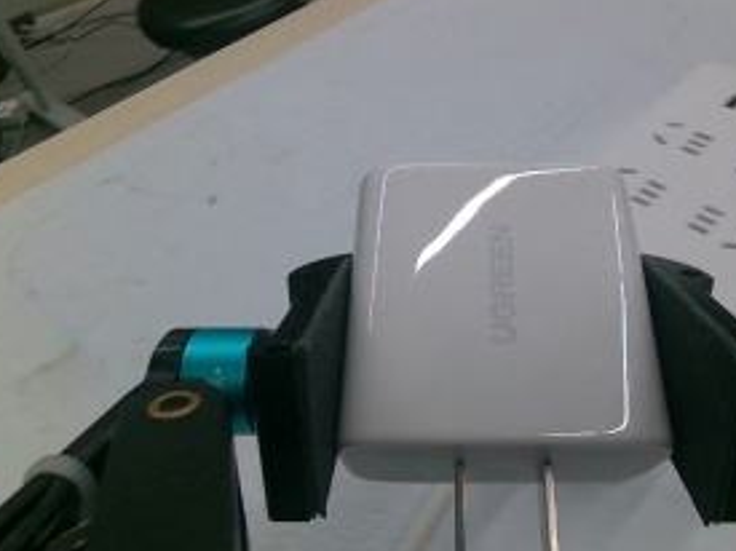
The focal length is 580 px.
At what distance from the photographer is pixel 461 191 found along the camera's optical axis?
108 millimetres

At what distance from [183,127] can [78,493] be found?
0.33 metres

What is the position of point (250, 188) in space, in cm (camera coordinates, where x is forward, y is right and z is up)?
(31.8, -6.0, 4.5)

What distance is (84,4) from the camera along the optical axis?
2.10m

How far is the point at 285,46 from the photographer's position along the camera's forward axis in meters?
0.43

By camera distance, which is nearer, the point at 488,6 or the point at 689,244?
the point at 689,244

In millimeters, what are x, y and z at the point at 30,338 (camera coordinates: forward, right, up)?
(271, -145, -28)

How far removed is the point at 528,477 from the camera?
0.09 meters

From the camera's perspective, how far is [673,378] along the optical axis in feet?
0.27

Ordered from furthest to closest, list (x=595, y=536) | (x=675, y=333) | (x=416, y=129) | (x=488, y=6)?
(x=488, y=6) → (x=416, y=129) → (x=595, y=536) → (x=675, y=333)

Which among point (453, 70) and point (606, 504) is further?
point (453, 70)

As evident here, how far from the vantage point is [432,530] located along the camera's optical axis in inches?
7.24

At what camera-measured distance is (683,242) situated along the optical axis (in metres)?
0.21

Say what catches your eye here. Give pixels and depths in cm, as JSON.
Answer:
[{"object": "white UGREEN charger", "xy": [496, 322], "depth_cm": 9.1}]

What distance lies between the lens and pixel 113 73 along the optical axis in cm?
182.1

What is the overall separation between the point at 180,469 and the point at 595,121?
30.7 centimetres

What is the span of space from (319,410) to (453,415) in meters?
0.02
